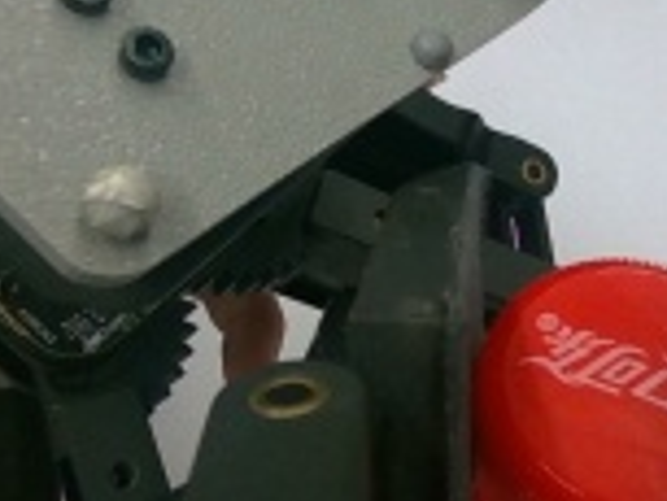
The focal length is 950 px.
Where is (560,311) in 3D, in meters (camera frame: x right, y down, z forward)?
(0.025, 0.007, 0.103)

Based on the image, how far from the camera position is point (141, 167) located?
0.07 meters

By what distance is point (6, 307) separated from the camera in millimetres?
104

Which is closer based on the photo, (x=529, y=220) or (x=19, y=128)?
(x=19, y=128)

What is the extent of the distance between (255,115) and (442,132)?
0.271ft

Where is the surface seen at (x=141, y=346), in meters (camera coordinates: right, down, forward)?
(-0.021, 0.011, 0.114)

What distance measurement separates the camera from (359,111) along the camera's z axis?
0.249 feet

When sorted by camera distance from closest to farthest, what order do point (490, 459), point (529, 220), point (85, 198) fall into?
point (85, 198) → point (490, 459) → point (529, 220)

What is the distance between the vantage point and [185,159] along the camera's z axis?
0.231 ft

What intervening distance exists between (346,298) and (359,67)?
7.5 cm

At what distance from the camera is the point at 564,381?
98mm

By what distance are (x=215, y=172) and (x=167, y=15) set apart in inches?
0.48

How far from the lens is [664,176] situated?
333mm

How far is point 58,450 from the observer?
10.7 cm

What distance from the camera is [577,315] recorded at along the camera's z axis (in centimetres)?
10.2

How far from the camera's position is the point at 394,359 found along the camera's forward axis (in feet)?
0.29

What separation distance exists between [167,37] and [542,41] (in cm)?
33.2

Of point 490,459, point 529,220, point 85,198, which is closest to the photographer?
point 85,198

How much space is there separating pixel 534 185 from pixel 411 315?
80 millimetres

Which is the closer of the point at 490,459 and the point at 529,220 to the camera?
the point at 490,459

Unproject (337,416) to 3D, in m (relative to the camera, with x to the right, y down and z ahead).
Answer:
(0.001, 0.014, 0.082)
